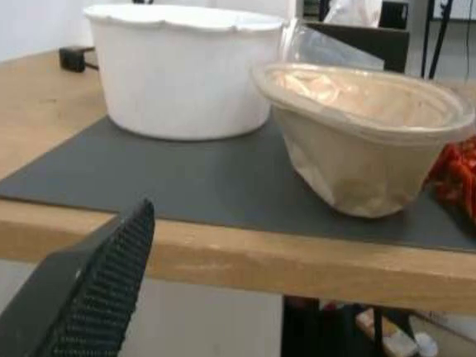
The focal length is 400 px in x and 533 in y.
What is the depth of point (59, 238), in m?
0.276
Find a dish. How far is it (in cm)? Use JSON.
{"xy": [368, 133], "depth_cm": 23.1}
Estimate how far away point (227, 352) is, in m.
1.092
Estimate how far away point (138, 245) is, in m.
0.110
